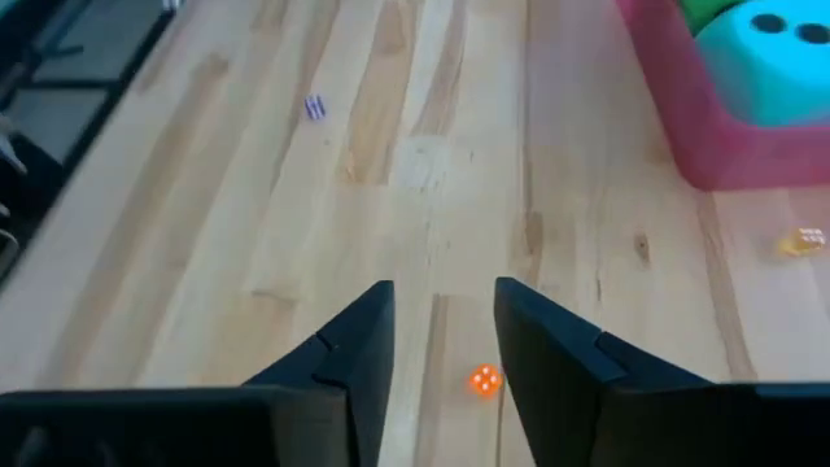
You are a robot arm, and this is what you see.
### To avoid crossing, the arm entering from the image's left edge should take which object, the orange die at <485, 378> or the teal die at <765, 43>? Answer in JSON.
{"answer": "the orange die"}

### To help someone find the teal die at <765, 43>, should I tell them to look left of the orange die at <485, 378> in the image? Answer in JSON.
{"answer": "no"}

